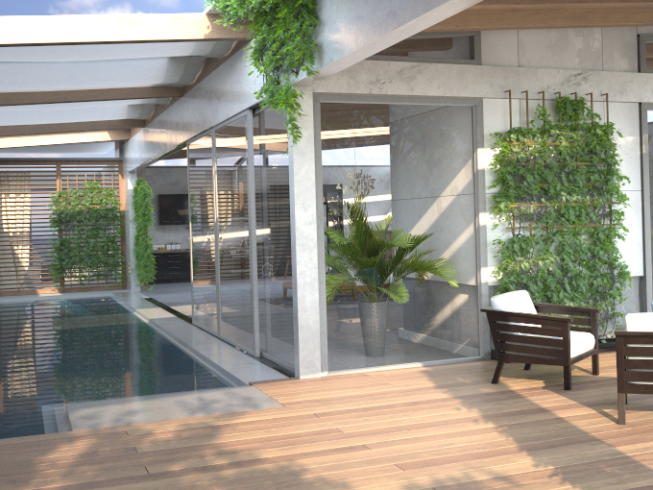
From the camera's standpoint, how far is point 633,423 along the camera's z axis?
5786mm

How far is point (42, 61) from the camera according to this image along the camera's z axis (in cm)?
965

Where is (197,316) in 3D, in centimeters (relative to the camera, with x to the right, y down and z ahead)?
(-187, 104, 1251)

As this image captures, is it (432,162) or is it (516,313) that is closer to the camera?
(516,313)

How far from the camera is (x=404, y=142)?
829 cm

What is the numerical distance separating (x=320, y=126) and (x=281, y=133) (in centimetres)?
66

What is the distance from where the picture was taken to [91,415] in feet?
22.1

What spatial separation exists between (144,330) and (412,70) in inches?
257

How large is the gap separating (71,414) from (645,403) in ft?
14.5

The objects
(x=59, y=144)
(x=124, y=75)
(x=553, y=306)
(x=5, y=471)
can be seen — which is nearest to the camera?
(x=5, y=471)

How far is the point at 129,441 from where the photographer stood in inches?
230

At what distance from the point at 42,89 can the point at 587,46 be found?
24.7 ft

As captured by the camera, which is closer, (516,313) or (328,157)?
(516,313)

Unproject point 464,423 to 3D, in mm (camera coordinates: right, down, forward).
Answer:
(970, 1252, 5982)

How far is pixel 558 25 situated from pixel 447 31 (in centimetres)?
118

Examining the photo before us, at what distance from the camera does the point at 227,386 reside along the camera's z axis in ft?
26.7

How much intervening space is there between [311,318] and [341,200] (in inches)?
45.2

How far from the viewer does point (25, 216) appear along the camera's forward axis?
20.4 m

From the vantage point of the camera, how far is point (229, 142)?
402 inches

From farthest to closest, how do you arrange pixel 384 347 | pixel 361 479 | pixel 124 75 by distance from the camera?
pixel 124 75 → pixel 384 347 → pixel 361 479

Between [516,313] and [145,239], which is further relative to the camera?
[145,239]

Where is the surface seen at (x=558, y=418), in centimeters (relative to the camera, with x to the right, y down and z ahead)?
(165, 123, 601)

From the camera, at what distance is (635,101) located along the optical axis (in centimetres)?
915
